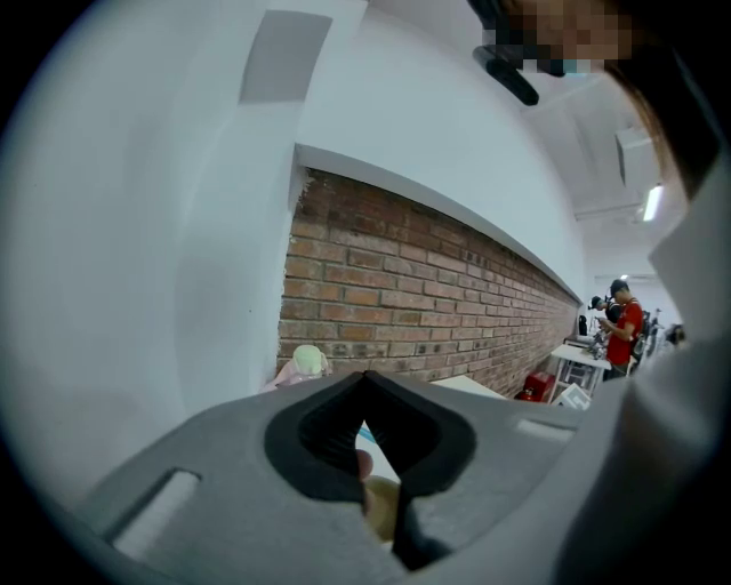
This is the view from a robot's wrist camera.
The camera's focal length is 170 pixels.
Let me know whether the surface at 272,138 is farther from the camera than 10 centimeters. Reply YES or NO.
YES
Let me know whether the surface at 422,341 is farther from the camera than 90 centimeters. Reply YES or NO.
NO
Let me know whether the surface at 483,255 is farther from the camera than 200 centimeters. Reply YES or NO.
NO
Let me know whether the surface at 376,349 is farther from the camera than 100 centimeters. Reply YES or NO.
NO
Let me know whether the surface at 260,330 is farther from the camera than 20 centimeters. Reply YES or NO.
YES
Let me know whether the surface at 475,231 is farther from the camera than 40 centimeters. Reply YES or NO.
YES
